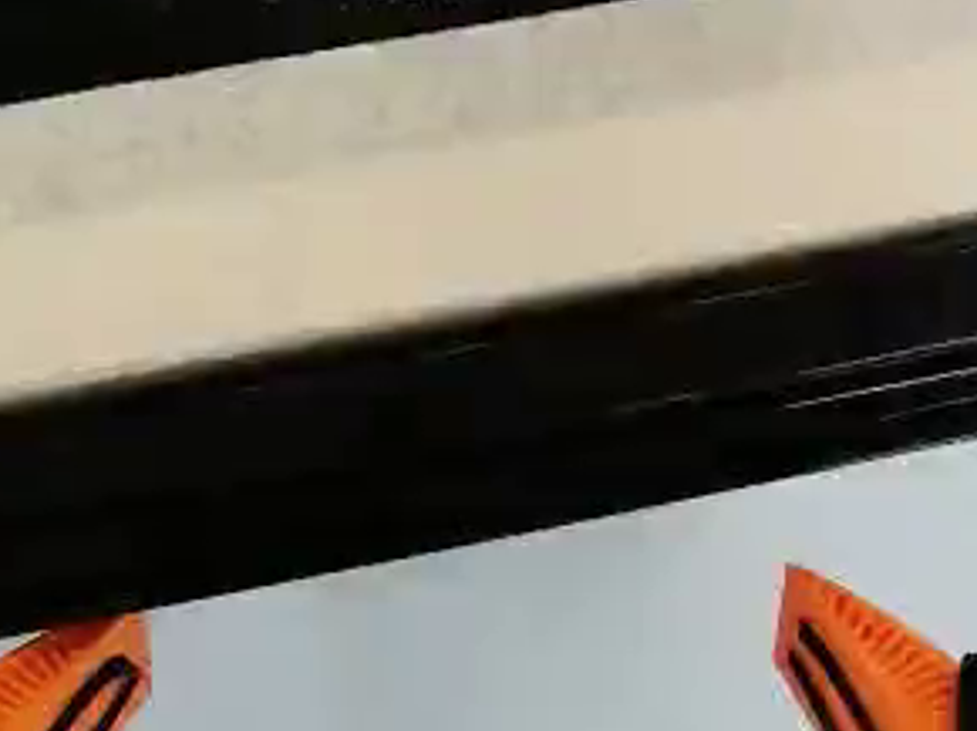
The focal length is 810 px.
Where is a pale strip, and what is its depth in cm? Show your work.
Pixel: (11, 254)
Opposite edges: (484, 27), (536, 294)
Apparent size = √((536 − 484)² + (294 − 27)²) = 272 px
Actual size ≈ 5.1 cm
Distance = focal length × actual size ÷ apparent size = 810 × 5.1 ÷ 272 = 15.2 cm
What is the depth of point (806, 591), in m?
0.17
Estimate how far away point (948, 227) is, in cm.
14.9
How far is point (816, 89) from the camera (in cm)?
14.6
